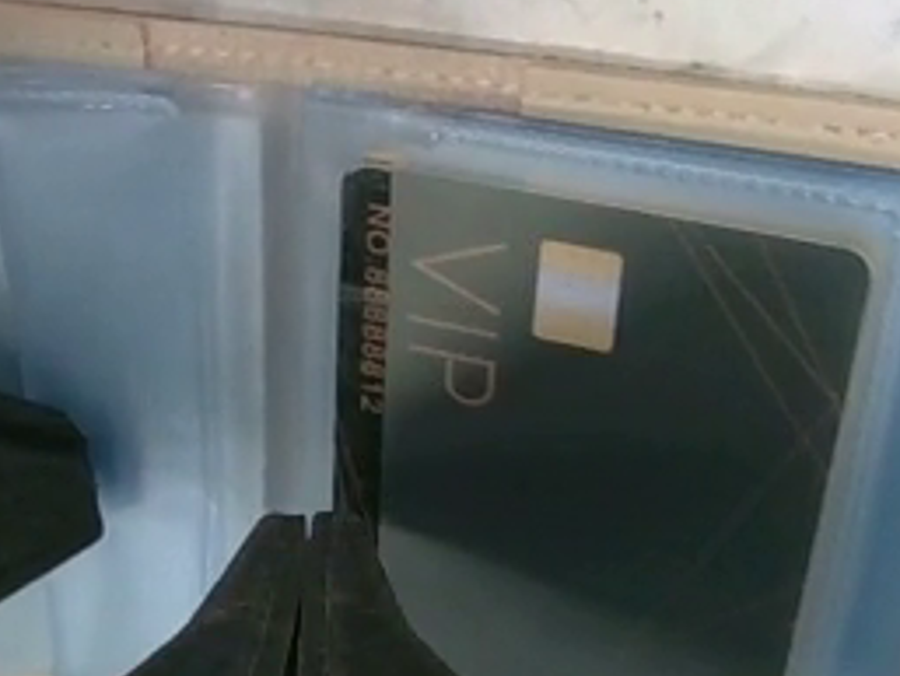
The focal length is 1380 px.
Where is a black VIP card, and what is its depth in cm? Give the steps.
Position in the image: (590, 394)
Edge pixels: (341, 446), (817, 530)
Size in the image = sqrt((817 - 341)^2 + (530 - 446)^2) = 483 px
Real size: about 5.4 cm
Distance = focal length * real size / size in the image = 1380 * 5.4 / 483 = 15.4 cm
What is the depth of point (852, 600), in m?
0.146
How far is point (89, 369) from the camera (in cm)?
17.2
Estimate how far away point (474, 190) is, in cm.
14.3
